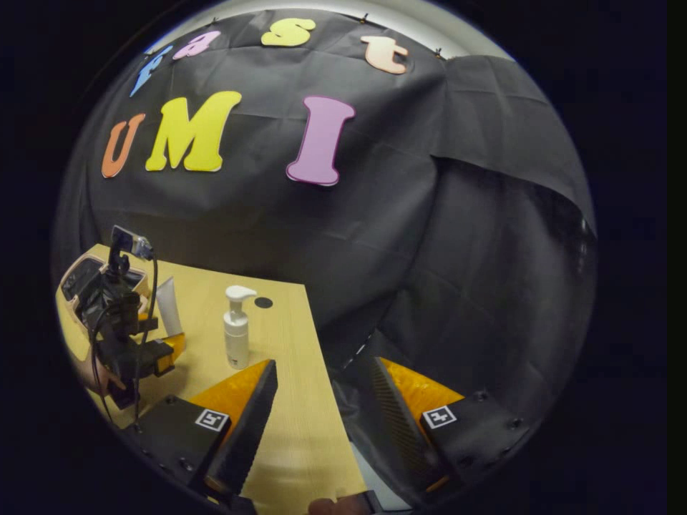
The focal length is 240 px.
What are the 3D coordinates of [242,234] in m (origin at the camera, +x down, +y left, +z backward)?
(-0.092, 0.331, -0.732)

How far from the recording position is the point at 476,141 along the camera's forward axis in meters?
0.69

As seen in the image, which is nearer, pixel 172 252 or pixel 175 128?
pixel 175 128

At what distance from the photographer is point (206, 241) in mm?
707

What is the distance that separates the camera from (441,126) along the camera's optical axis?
2.626ft

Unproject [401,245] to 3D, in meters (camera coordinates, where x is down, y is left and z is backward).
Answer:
(-0.058, -0.237, -0.935)

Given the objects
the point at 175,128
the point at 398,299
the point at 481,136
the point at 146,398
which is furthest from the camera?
the point at 398,299

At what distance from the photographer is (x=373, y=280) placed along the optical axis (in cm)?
95.6

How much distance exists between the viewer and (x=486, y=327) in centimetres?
63.6

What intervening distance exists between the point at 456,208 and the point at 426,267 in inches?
11.24

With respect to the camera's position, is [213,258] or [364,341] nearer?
[213,258]

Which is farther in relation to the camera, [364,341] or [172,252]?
[364,341]

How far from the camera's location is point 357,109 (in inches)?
24.92

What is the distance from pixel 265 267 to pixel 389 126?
73.7 cm

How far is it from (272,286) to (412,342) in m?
0.61

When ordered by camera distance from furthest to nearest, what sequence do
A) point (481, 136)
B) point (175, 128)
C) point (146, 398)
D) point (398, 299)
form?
point (398, 299), point (481, 136), point (175, 128), point (146, 398)

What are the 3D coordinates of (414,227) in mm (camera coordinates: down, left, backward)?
(-140, -287, -913)

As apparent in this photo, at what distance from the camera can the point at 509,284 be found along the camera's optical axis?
59.5 cm

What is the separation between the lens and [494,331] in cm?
60.7

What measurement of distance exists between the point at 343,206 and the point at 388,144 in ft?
1.03

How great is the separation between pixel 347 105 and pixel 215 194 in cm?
53.5

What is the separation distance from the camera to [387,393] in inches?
3.84

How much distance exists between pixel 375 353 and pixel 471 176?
96.5 centimetres
